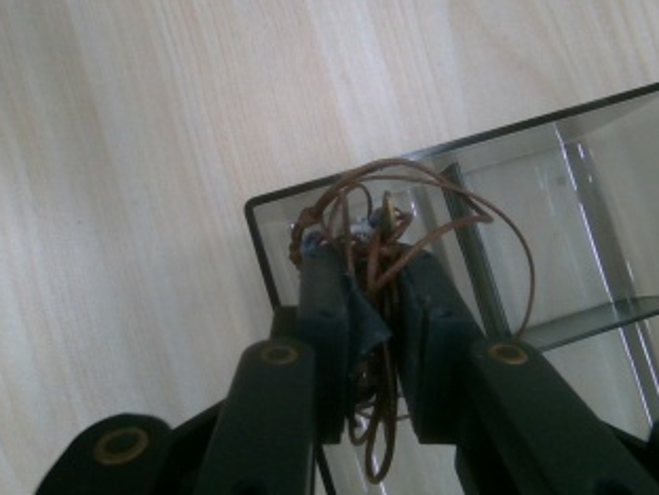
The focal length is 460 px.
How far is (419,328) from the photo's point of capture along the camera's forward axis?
77mm

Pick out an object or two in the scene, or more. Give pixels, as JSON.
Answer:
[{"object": "clear plastic box", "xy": [605, 208]}]

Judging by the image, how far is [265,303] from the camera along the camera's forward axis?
6.19 inches

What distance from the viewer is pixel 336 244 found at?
104 millimetres

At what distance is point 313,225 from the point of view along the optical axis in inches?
4.57

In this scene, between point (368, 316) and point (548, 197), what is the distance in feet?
0.34

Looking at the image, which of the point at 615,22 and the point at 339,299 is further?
the point at 615,22

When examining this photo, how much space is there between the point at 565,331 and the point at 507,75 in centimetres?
9.2

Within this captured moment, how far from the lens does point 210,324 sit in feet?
0.51

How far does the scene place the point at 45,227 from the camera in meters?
0.15

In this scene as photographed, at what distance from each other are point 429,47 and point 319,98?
44 mm

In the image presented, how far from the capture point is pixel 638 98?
121mm

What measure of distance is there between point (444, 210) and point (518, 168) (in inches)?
1.22

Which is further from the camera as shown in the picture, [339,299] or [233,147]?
[233,147]

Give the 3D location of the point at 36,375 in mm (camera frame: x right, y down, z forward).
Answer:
(-99, 43, 152)

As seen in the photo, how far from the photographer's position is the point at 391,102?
0.535 ft

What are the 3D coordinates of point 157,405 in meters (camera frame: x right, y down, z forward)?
(-0.058, 0.053, 0.154)
